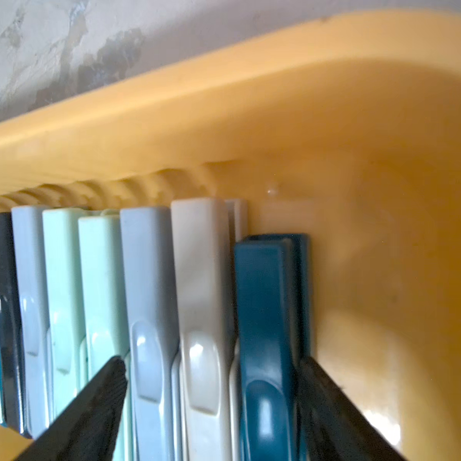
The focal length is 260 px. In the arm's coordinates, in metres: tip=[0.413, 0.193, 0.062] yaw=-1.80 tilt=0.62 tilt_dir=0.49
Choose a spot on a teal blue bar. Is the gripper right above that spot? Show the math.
Teal blue bar: pixel (266, 319)
Going straight down, the gripper lands at: (213, 375)
Error right in the picture ≈ 0.019 m
Error up in the picture ≈ 0.022 m
Picture right, in the arm's axes = (cos(yaw), sin(yaw)) = (cos(-1.80), sin(-1.80)) = (-0.227, -0.974)
Picture up, in the arm's axes = (-sin(yaw), cos(yaw)) = (0.974, -0.227)
Move = error right × picture right + error up × picture up = 0.019 × (-0.227, -0.974) + 0.022 × (0.974, -0.227) = (0.017, -0.024) m
Goal = tip + move = (0.413, 0.193) + (0.017, -0.024) = (0.430, 0.169) m
Length of the move = √(0.017² + (-0.024)²) = 0.029 m
Lined up (within 0.02 m)? 0.029 ≥ 0.02, so no
